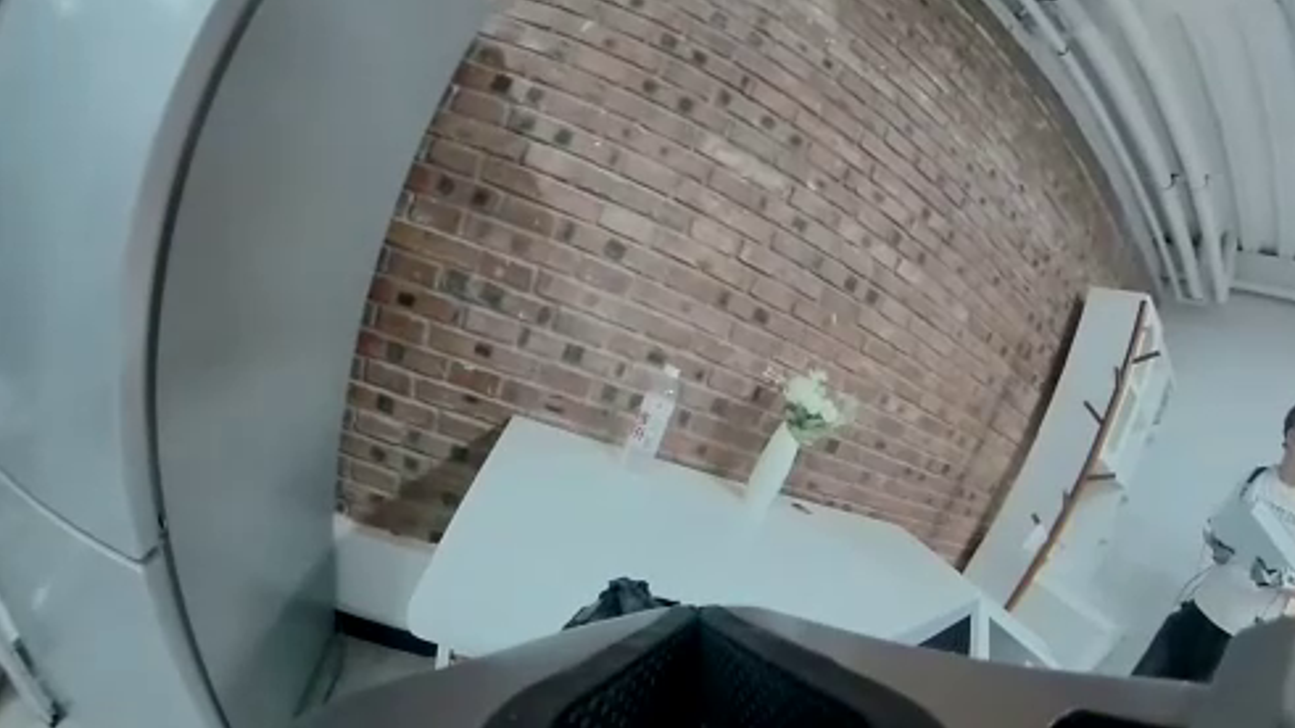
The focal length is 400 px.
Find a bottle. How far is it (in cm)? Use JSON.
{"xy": [660, 404], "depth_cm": 76.0}
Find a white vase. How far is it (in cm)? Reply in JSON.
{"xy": [776, 460], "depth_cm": 84.4}
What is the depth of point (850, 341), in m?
0.984
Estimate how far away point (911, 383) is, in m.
1.086
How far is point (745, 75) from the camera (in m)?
0.712
